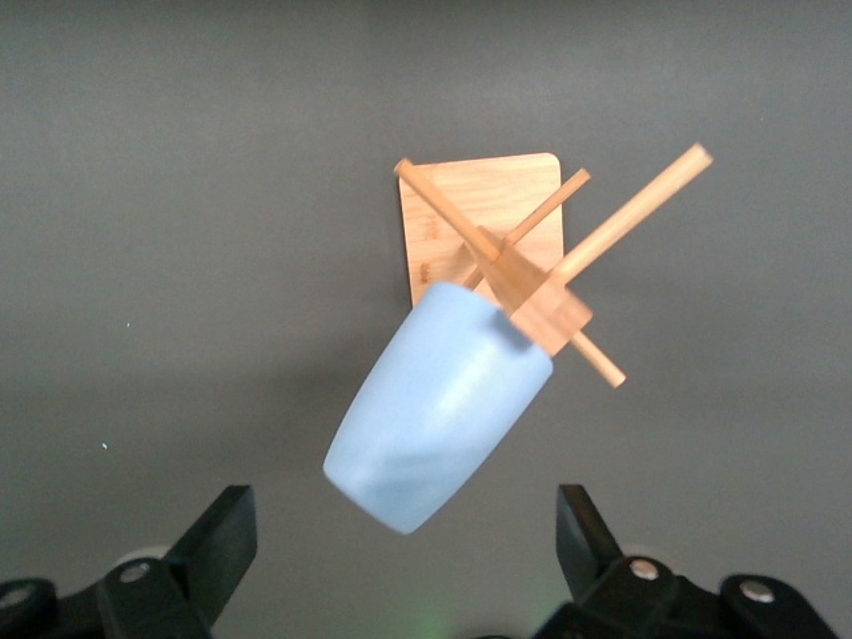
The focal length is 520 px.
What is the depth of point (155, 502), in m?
0.61
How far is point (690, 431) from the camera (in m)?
0.59
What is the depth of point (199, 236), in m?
0.54
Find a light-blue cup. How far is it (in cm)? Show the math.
Location: (457, 376)
Edge pixels: (359, 505), (504, 313)
Span in pixels = sqrt((504 - 359)^2 + (505 - 313)^2) = 241 px
True span: about 10.8 cm
Distance from the camera = focal length * true span / span in pixels = 520 * 10.8 / 241 = 23.3 cm
